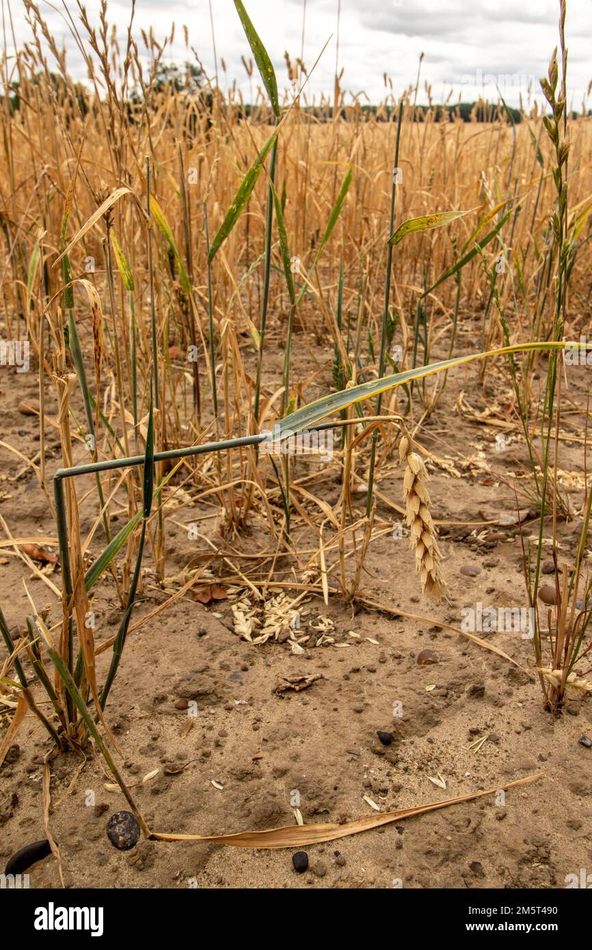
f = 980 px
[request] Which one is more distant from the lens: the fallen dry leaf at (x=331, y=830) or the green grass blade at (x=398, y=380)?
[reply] the fallen dry leaf
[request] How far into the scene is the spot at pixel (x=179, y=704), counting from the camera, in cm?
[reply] 65.2 centimetres
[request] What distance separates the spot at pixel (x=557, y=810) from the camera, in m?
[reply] 0.573 metres
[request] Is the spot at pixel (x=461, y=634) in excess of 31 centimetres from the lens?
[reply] yes
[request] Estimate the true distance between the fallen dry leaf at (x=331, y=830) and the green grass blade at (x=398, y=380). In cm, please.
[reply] 27.8 centimetres
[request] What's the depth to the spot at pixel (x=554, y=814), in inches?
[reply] 22.5 inches
